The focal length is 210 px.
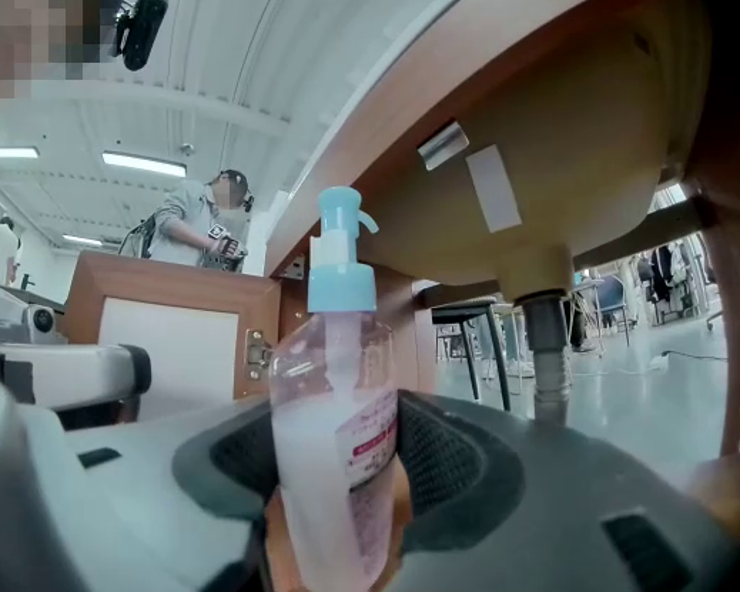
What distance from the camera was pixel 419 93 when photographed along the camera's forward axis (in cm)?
7.8

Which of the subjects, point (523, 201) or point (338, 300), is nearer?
point (338, 300)

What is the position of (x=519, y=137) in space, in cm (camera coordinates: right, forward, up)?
(9.9, 10.6, 10.0)

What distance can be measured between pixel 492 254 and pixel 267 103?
2496mm

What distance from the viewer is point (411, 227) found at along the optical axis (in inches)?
7.95

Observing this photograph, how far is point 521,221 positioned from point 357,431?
0.550 ft

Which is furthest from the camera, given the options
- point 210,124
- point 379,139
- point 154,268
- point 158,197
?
point 158,197

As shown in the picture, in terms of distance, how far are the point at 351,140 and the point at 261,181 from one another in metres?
3.149

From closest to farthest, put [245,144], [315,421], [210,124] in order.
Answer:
[315,421] → [210,124] → [245,144]

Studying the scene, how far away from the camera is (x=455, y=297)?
43.9cm

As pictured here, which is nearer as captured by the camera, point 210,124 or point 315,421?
point 315,421

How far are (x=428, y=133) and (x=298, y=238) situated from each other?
0.446 ft

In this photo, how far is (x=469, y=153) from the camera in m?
0.134

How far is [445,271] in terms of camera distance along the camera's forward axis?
0.837 feet

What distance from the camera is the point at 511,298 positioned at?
191 mm

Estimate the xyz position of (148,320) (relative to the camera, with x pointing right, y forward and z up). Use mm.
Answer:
(-251, 173, -31)

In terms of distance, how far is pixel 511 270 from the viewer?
17.9 centimetres

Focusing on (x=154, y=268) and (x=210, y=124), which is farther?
(x=210, y=124)

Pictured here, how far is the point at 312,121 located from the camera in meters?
1.623

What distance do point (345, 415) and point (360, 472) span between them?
27mm

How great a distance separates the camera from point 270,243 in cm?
29.0

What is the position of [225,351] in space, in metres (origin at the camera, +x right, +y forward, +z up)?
(-0.169, 0.218, -0.068)

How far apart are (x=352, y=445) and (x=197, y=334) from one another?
0.239m
